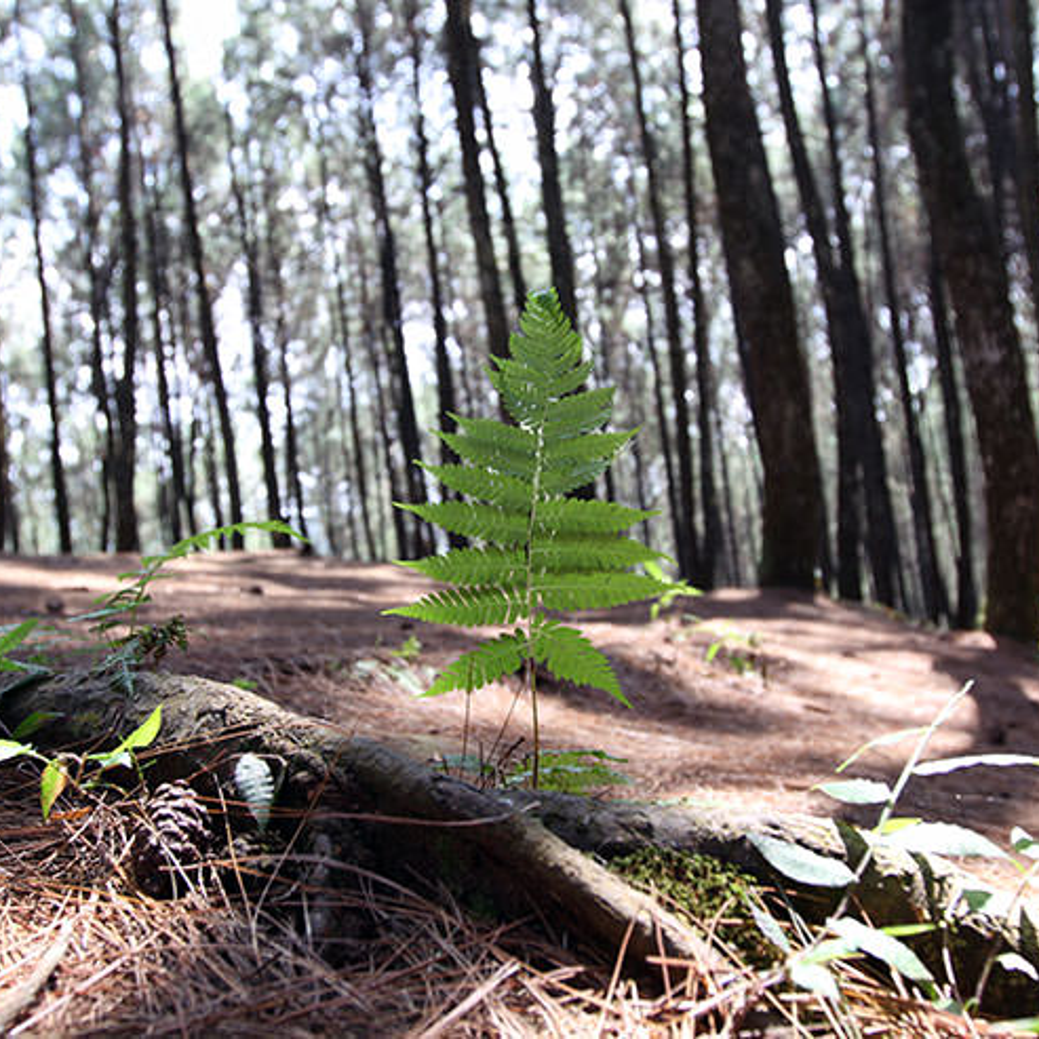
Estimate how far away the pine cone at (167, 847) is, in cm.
146.1
